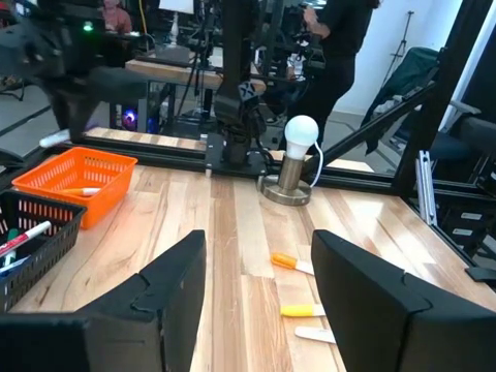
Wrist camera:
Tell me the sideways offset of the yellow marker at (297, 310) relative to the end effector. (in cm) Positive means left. -6.2
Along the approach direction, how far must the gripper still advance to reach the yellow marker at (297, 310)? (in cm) 20.9
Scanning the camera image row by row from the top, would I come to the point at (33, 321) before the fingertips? no
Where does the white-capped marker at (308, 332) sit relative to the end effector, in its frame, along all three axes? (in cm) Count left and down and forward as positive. [-7.0, 20.7, 18.3]
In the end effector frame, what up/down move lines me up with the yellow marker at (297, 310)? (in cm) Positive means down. 20.0
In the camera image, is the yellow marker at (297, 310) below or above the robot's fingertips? below
